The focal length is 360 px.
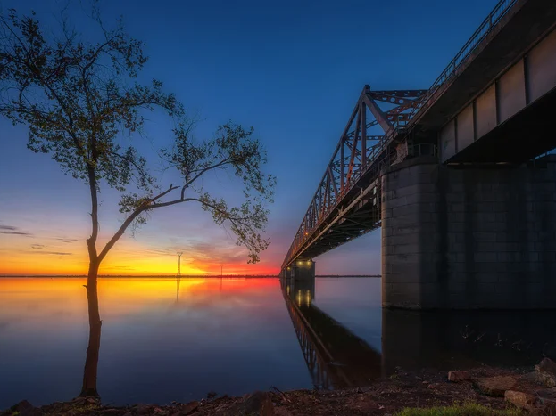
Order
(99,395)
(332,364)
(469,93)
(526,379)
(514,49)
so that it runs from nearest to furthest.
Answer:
(526,379)
(99,395)
(332,364)
(514,49)
(469,93)

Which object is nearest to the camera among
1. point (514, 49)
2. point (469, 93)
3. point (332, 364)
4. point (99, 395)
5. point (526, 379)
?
point (526, 379)

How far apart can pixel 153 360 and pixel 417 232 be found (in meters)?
18.5

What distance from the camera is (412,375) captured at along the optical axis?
9.90 m

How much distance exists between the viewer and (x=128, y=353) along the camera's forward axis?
1655 cm

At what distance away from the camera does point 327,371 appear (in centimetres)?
1164

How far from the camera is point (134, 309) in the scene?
1525 inches

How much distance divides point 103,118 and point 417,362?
13.0 metres

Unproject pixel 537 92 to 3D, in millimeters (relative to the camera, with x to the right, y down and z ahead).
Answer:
(12439, -5555, 17390)

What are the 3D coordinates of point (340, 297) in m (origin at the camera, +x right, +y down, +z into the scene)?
(10.29, 14.70, 59.73)

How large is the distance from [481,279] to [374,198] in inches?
470

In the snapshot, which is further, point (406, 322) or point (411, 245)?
point (411, 245)

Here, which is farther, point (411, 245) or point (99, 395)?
point (411, 245)

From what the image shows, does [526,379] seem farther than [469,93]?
No

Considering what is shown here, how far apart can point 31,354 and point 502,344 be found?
68.4 feet

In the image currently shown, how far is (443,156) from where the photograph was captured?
26655 millimetres

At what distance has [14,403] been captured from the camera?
10.1 meters

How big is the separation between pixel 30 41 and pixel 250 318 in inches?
959

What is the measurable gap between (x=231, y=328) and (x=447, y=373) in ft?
54.2

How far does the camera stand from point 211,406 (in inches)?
301

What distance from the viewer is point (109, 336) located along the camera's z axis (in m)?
21.6

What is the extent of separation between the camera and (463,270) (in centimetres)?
2470

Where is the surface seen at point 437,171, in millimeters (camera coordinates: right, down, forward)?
(11478, -2626, 26076)
